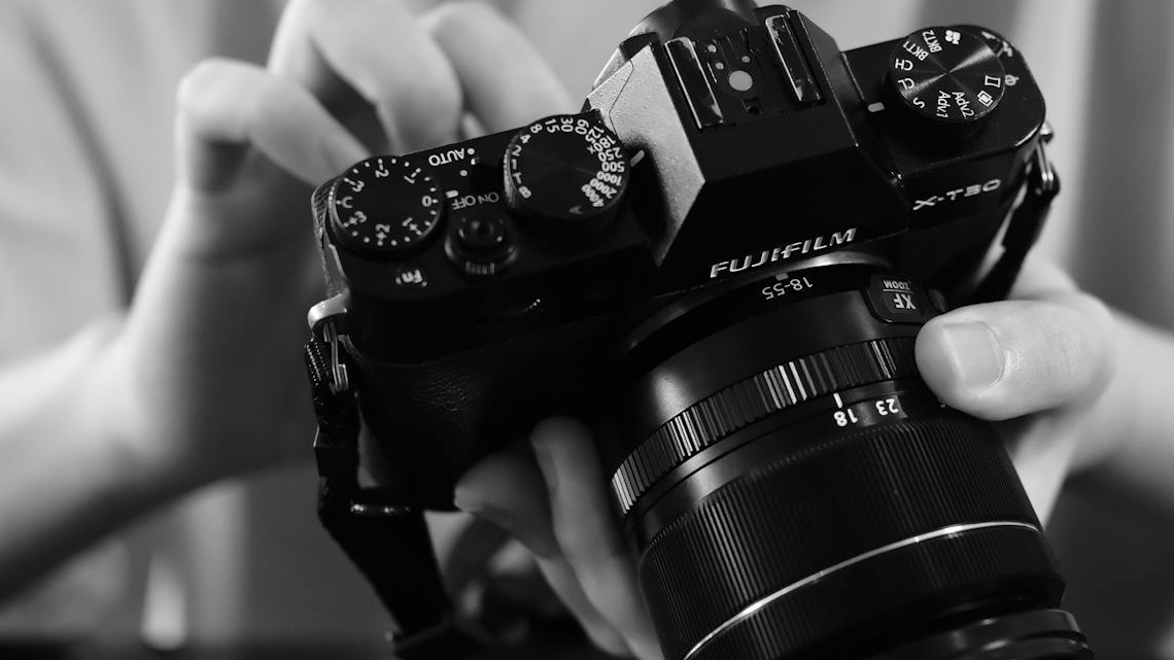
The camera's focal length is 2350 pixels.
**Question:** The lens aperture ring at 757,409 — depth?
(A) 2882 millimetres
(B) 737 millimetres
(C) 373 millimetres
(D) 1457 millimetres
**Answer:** C

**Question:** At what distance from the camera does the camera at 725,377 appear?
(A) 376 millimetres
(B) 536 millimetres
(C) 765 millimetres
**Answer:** A

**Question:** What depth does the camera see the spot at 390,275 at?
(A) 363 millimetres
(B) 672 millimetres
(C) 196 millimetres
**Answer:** A

